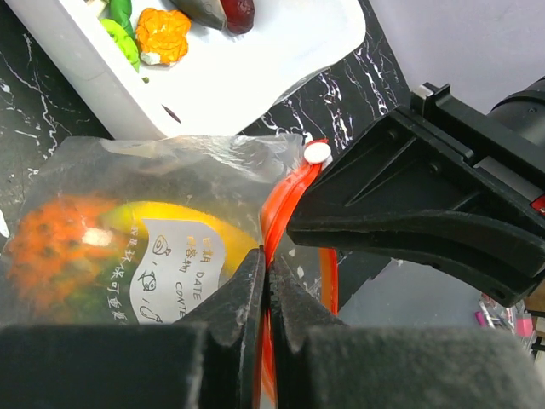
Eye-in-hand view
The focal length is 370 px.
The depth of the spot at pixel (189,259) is 180 mm.
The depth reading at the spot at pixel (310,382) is 31 mm.
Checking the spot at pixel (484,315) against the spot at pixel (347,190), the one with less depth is the spot at pixel (347,190).
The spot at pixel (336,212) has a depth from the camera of 178 mm.
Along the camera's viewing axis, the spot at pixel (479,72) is 702 mm out.
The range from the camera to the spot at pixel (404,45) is 751 mm.
